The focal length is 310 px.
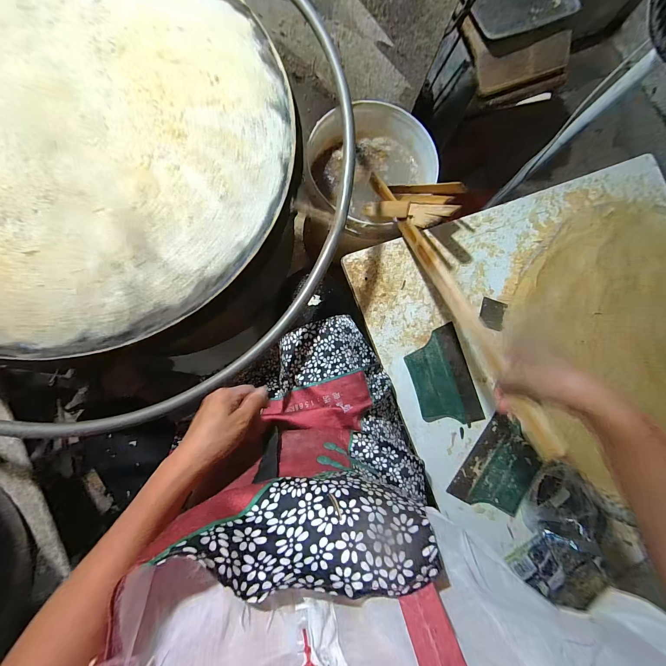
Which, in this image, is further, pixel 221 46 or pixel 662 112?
pixel 662 112

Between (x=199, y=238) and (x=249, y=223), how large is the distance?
7.1 cm

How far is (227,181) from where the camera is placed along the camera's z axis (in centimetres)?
43.4

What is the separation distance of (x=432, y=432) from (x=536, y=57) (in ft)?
3.73

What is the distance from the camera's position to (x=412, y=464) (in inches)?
19.31

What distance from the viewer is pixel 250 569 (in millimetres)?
207

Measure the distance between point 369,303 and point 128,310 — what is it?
401mm

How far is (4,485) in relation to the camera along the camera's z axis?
1.813 feet

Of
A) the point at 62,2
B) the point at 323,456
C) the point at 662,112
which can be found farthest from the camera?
the point at 662,112

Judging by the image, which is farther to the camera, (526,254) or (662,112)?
(662,112)

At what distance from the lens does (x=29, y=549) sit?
0.54 m

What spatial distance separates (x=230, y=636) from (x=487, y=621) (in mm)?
153

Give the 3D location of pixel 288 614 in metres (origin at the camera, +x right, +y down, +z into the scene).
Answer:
(-0.029, 0.184, 0.201)

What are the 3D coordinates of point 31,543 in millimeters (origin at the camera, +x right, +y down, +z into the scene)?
(-529, 369, 538)

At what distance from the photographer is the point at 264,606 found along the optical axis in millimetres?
202

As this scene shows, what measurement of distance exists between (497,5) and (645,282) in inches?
34.97

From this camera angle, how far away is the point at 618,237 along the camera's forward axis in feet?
2.17

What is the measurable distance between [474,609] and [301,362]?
37.0cm

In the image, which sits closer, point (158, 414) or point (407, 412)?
point (158, 414)

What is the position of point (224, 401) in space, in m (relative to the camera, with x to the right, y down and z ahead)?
(-0.130, 0.082, 0.368)

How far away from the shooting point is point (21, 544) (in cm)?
52.3

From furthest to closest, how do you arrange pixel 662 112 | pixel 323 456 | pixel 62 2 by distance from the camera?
pixel 662 112
pixel 62 2
pixel 323 456

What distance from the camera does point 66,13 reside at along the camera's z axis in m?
0.43
